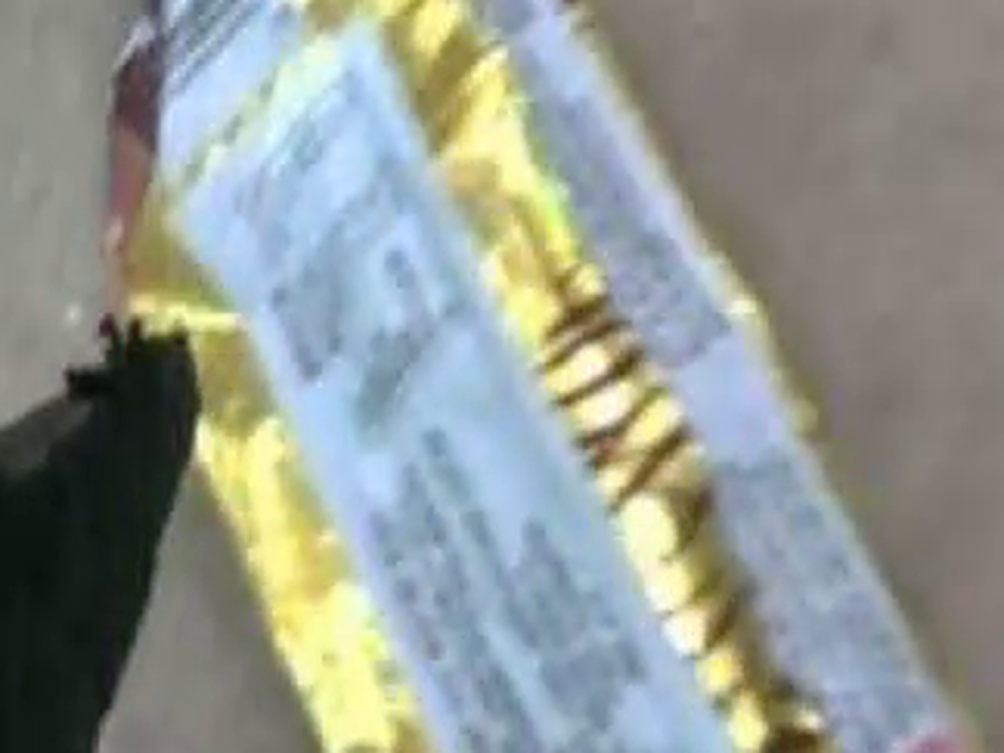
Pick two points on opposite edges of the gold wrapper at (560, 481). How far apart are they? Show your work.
Real size: about 7.4 cm
Edges: (272, 643), (783, 357)
Size in pixels = sqrt((783 - 272)^2 + (643 - 357)^2) = 586 px
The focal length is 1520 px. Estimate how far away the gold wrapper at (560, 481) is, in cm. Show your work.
Depth = focal length * real size / size in pixels = 1520 * 7.4 / 586 = 19.2 cm
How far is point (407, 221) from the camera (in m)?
0.20
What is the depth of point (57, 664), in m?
0.10
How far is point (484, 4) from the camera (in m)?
0.21
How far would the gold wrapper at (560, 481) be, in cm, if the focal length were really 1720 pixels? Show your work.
Depth = focal length * real size / size in pixels = 1720 * 7.4 / 586 = 21.7 cm
